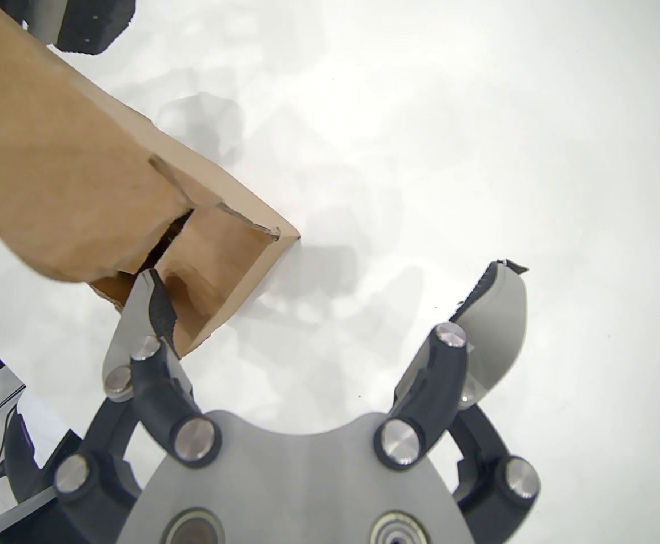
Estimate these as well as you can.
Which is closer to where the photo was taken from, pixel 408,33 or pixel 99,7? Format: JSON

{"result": "pixel 99,7"}

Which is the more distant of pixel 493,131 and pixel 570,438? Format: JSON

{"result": "pixel 570,438"}

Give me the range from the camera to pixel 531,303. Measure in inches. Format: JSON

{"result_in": 8.0}

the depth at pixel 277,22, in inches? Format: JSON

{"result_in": 6.8}

